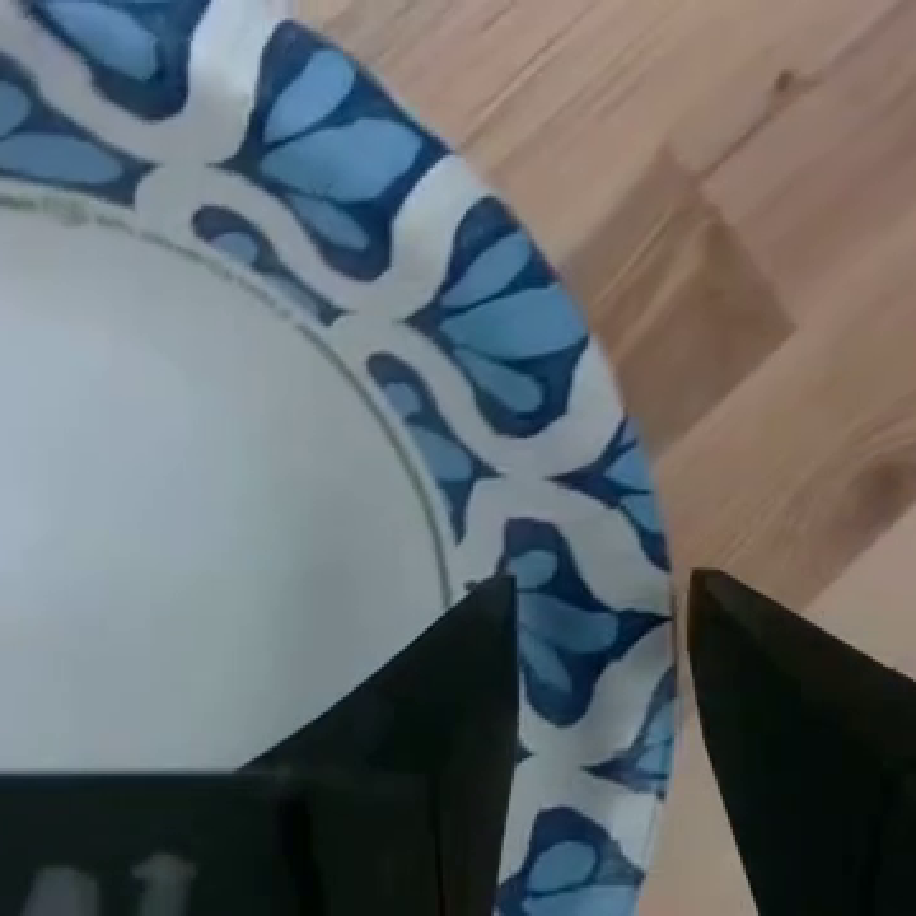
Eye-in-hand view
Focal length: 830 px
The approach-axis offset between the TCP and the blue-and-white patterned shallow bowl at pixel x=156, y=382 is 0.03m.
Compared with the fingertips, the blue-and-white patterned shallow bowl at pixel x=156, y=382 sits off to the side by 0.07m to the left.
